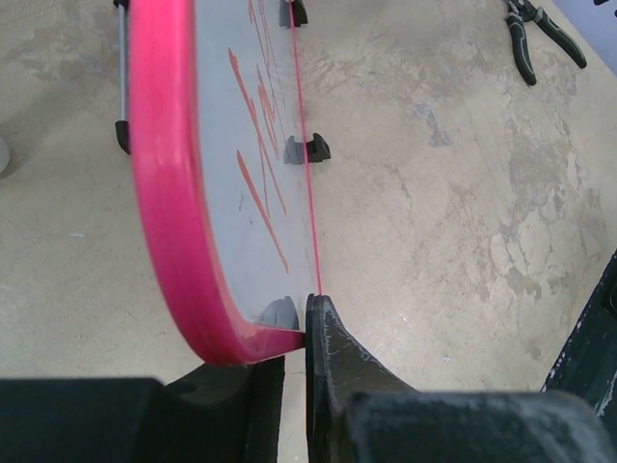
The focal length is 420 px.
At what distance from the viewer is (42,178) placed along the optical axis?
0.30 metres

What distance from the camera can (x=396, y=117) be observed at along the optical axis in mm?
429

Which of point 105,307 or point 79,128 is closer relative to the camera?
point 105,307

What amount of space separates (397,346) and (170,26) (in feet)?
1.12

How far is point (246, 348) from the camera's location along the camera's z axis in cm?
6.9

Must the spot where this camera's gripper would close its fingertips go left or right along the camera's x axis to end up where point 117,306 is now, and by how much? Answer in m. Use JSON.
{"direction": "left", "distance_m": 0.133}

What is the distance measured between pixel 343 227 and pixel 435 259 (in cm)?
9.8

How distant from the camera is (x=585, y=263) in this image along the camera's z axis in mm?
459

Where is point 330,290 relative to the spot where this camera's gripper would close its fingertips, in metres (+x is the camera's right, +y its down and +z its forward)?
(0.021, 0.025, 0.202)

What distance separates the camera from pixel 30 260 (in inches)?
11.34

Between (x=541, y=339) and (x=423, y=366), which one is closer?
(x=423, y=366)

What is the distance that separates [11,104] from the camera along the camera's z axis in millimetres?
314

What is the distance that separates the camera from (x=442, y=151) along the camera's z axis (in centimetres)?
43.6

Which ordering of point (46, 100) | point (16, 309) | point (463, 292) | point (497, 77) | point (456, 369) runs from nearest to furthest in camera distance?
point (16, 309) → point (46, 100) → point (456, 369) → point (463, 292) → point (497, 77)

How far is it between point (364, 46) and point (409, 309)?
27.9 centimetres

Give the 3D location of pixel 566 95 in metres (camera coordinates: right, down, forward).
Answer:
(0.345, -0.182, 0.536)

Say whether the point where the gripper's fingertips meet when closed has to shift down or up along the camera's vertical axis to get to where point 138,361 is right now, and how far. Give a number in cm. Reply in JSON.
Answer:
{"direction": "down", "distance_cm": 6.5}

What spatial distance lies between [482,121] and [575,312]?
23.5 centimetres

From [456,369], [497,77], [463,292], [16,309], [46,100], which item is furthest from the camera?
[497,77]

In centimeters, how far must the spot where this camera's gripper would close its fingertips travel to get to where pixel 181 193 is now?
10.0

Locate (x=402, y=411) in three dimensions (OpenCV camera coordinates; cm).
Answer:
(0.7, 1.4, 3.1)

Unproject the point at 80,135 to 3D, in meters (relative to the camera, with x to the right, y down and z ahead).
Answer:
(-0.175, -0.074, 0.323)

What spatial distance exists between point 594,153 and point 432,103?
24.8cm

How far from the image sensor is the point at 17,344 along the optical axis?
27.2 cm

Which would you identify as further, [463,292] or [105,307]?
[463,292]

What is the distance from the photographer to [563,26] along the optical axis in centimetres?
58.2

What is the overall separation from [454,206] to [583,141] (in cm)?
24.8
